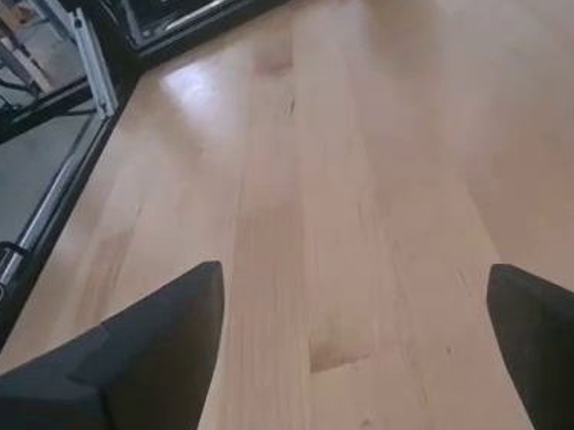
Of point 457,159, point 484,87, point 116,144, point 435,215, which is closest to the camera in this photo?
point 435,215

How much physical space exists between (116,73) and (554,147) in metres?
0.60

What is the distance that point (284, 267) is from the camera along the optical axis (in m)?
0.28

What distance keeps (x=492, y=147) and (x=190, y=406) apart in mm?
242

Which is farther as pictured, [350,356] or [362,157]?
[362,157]

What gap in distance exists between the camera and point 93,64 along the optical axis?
64.2 cm

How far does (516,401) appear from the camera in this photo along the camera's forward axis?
6.62 inches

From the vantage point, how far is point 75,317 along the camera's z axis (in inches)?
13.65

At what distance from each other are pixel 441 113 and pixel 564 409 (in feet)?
0.87

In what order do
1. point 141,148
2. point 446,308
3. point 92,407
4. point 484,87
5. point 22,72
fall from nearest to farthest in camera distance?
point 92,407 < point 446,308 < point 484,87 < point 141,148 < point 22,72

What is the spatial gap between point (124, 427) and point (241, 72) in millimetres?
507

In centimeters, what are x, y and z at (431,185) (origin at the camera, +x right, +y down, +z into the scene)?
(8.2, -1.7, 27.6)

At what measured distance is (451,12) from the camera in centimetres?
40.9

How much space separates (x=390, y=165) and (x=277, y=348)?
0.439 feet

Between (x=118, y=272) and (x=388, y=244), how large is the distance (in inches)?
8.04

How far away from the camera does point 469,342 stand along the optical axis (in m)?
0.19

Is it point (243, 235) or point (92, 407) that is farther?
point (243, 235)

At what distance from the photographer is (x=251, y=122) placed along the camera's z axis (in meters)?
0.44

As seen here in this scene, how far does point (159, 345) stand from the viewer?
7.2 cm

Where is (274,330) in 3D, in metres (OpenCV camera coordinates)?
(-0.006, 0.058, 0.252)

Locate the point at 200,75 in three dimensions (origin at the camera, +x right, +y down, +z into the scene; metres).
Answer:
(-0.102, -0.168, 0.599)

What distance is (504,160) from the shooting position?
262 millimetres

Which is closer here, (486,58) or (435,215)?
(435,215)
